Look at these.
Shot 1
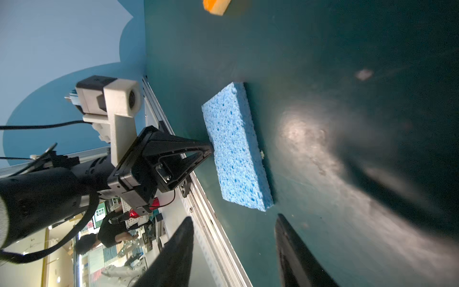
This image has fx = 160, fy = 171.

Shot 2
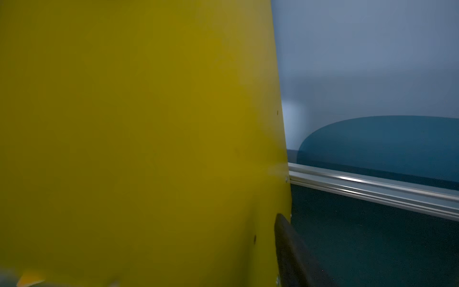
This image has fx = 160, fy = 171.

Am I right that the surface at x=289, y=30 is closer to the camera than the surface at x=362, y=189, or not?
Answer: yes
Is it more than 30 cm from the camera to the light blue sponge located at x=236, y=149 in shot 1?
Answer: no
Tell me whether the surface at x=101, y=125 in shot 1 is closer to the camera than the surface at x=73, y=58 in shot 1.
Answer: yes
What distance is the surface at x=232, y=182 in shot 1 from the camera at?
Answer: 18.1 cm
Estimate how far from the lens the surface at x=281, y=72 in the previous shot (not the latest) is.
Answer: 12.7 cm
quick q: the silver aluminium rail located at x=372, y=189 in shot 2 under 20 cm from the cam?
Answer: no
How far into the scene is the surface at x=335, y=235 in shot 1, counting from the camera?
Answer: 11.6 cm
